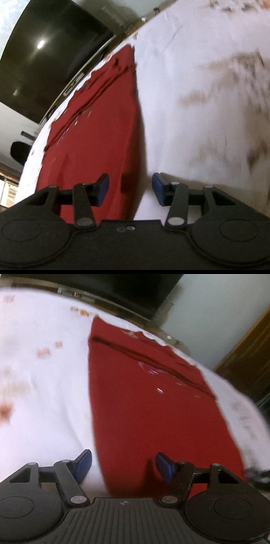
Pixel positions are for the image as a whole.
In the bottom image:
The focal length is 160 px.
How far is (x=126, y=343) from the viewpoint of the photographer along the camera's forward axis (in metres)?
0.398

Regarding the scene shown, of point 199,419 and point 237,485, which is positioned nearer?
point 237,485

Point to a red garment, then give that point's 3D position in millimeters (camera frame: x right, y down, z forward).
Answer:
[145, 407], at (17, -3, 255)

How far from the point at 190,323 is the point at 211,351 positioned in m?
0.393

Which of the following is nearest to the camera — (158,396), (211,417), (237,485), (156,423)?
(237,485)

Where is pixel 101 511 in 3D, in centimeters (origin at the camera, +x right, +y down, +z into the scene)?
(-1.3, 4.0, 5.0)

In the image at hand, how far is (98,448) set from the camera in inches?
6.46

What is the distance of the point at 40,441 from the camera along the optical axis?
130mm

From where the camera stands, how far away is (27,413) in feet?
0.457

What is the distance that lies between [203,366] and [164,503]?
1.717 metres

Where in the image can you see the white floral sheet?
[27, 390]

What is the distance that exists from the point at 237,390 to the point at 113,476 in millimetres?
1918

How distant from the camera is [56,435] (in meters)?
0.146

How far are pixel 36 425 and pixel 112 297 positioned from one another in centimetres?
98.0

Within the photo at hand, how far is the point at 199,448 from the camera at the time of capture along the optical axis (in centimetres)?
26.8

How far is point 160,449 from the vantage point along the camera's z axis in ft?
0.695

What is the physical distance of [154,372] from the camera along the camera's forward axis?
376mm

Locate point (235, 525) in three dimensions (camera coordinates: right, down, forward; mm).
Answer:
(39, 43, 35)

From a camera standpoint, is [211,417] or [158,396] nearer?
[158,396]
